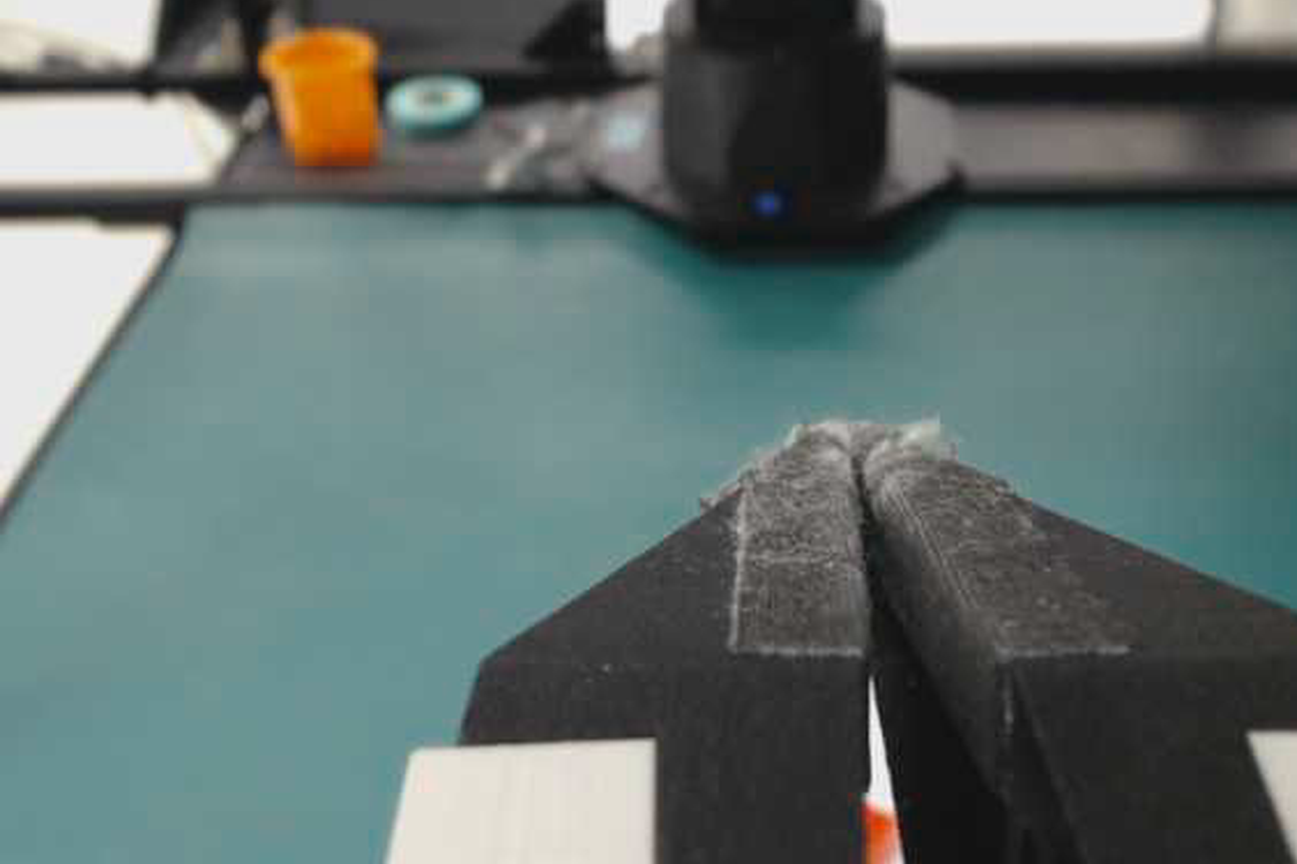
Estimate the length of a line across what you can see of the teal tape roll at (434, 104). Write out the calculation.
Physical span: about 5.6 cm
Opposite edges: (388, 105), (482, 105)
Span in the image = 482 - 388 = 94 px
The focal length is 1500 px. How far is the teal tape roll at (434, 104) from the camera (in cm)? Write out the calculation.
Depth = focal length * physical span / span in the image = 1500 * 5.6 / 94 = 89.4 cm
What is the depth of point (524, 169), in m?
0.841
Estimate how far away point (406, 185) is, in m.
0.828
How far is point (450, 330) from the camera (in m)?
0.710
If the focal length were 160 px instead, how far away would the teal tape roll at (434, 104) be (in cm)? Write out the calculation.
Depth = focal length * physical span / span in the image = 160 * 5.6 / 94 = 9.5 cm
